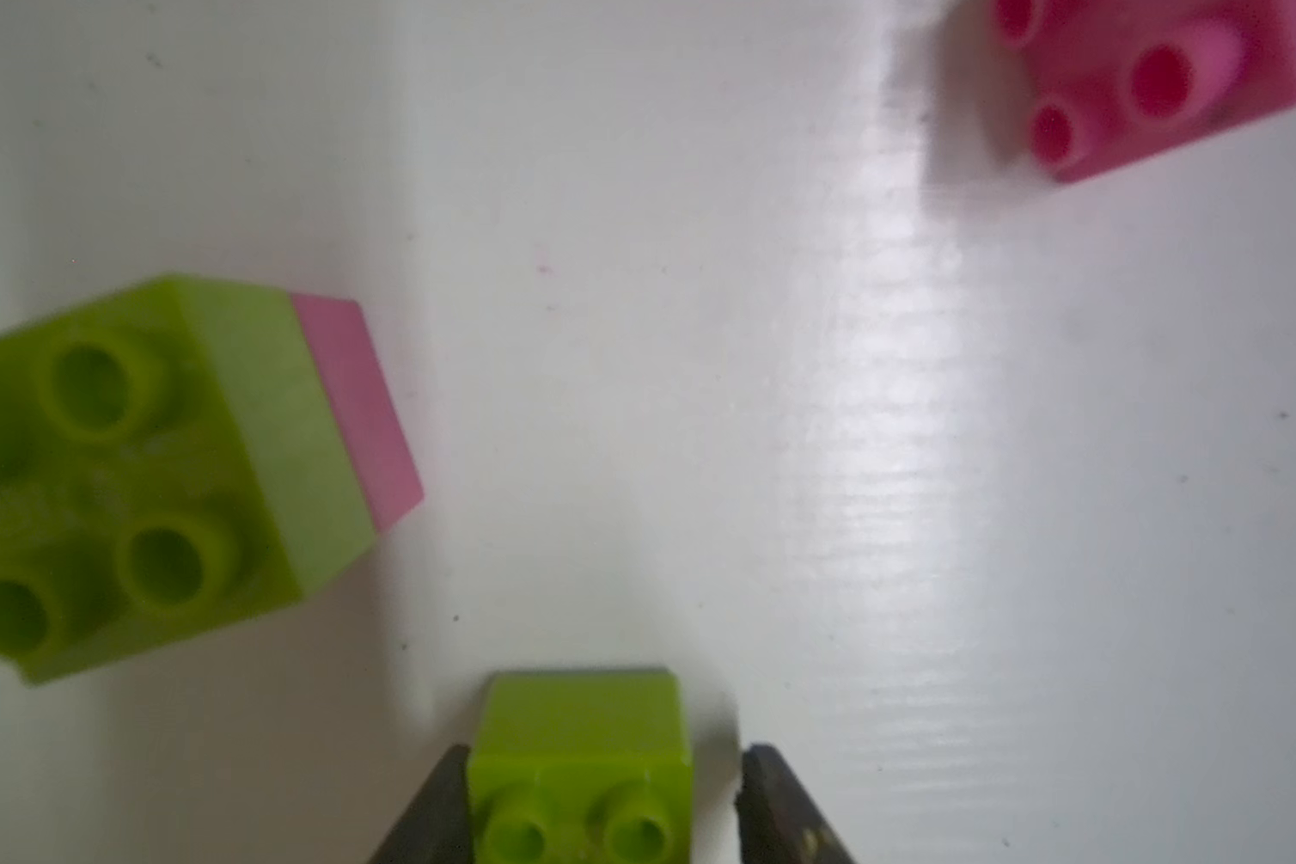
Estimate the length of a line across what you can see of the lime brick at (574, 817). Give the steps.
Real size ~ 3.1 cm
Edges: (471, 817), (692, 817)
Size in the image = 692 - 471 = 221 px
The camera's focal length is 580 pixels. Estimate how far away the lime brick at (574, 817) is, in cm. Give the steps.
Depth = focal length * real size / size in the image = 580 * 3.1 / 221 = 8.1 cm
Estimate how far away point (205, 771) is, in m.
0.10
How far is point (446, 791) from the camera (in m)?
0.08
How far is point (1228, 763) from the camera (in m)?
0.10
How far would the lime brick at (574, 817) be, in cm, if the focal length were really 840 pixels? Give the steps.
Depth = focal length * real size / size in the image = 840 * 3.1 / 221 = 11.8 cm
